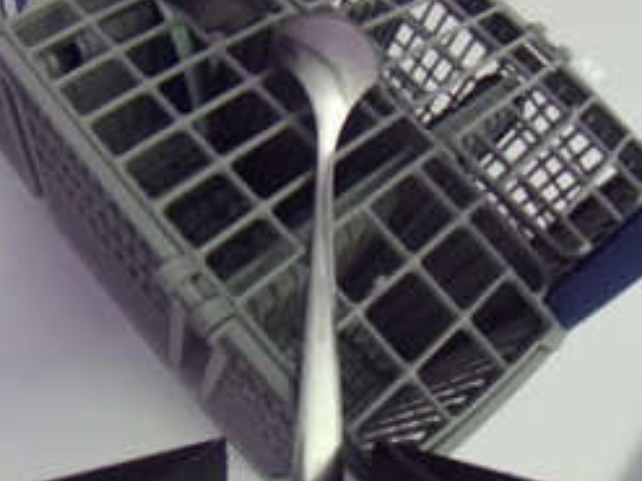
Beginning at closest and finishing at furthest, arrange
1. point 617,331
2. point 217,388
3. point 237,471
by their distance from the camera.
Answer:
point 217,388 < point 237,471 < point 617,331

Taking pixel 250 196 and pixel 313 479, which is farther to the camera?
pixel 250 196

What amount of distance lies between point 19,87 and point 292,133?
2.86 inches

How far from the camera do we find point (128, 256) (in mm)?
152

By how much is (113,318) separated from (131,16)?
0.128m

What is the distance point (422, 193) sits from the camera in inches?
5.69

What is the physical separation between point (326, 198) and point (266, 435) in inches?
3.05

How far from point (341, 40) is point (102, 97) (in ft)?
0.204

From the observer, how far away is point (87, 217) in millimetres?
165

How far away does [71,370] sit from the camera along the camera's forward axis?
0.216 m

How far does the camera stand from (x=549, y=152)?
0.535ft

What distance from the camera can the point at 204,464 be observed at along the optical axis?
89 mm

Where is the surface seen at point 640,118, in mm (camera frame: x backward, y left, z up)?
(-381, -232, 94)

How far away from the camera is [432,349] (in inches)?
4.97

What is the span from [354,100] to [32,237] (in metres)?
0.165

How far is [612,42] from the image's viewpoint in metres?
0.414

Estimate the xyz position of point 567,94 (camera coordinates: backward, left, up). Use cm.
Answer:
(-18.0, -8.2, 5.0)

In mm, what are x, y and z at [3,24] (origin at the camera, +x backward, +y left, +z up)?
(-133, 83, 59)

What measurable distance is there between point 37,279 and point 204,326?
0.145m

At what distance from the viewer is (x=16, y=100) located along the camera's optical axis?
0.153 m

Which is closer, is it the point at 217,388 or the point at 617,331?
the point at 217,388

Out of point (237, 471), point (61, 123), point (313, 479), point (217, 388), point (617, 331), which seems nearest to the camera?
point (313, 479)
